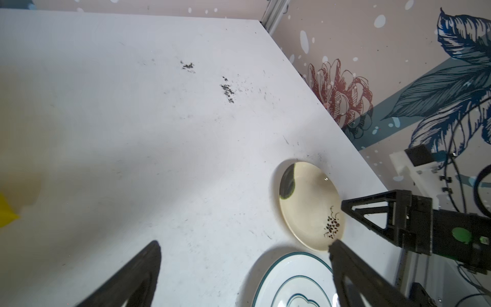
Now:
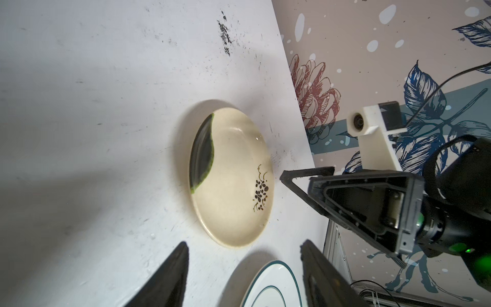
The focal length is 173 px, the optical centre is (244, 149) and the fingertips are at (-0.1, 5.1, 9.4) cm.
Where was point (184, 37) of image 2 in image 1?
[197, 108]
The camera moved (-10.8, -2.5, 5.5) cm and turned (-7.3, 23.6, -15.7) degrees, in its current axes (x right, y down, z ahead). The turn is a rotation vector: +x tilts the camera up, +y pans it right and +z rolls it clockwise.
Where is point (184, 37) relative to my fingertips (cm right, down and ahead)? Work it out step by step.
Match in image 1: (197, 108)
Lens distortion: small
Corrected for the turn = (197, 108) rotated by (7.3, -23.6, 15.7) degrees = (123, 45)
Shift in x = 123 − 184 = -61 px
Pixels from centre = 123 − 244 = -121 px
Depth = (focal length × move right − pixels from centre × move ahead) ÷ shift = (173 × (-10.8) − (-121) × 5.5) ÷ (-61) = (-1868.4 − (-665.5)) ÷ (-61) = -1202.9 ÷ (-61) = 19.7 cm
Right of the camera ≈ -6.9 cm
Down from the camera ≈ -12.0 cm
Offset = (right, down, depth) − fingertips = (-6.9, -12.0, 19.7) − (-0.1, 5.1, 9.4) = (-6.8, -17.1, 10.3) cm
If I closed now, would that point be between the fingertips? no
